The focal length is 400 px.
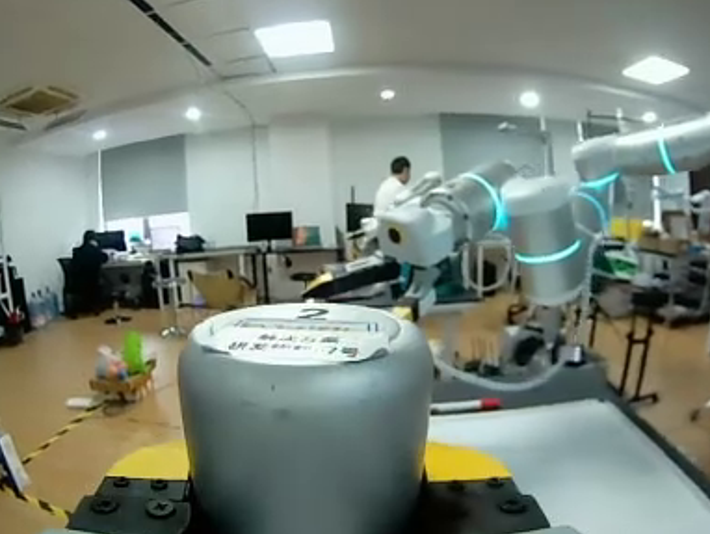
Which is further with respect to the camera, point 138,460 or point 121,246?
point 121,246

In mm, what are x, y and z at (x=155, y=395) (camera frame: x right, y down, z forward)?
(-1342, 877, 2324)

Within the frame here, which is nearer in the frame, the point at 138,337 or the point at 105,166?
the point at 138,337

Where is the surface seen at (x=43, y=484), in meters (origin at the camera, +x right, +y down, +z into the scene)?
(-1.434, 1.034, 1.198)

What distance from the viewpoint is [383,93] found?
14.041 ft

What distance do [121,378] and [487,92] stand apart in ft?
15.089

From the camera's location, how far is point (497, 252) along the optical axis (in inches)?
187.07

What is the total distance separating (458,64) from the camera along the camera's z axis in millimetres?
3582

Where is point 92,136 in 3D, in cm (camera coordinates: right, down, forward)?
(-339.9, -175.1, 411.8)

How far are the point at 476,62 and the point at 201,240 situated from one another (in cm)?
408.0

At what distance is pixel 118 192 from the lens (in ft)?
16.131

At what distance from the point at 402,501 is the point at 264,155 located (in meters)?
5.400

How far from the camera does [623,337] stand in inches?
112.43

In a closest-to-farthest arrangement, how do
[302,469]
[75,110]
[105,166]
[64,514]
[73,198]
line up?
1. [302,469]
2. [64,514]
3. [75,110]
4. [73,198]
5. [105,166]

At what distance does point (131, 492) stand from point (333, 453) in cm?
5.0

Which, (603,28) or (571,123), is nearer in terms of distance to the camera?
(603,28)

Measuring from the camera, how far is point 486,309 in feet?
13.604

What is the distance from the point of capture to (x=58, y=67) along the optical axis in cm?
228.5

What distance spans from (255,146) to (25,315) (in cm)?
378.5

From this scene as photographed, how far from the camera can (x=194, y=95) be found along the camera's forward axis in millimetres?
3643

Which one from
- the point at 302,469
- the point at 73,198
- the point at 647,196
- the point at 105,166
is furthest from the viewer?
the point at 105,166

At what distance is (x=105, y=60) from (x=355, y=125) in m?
3.325

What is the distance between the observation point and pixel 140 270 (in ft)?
15.248
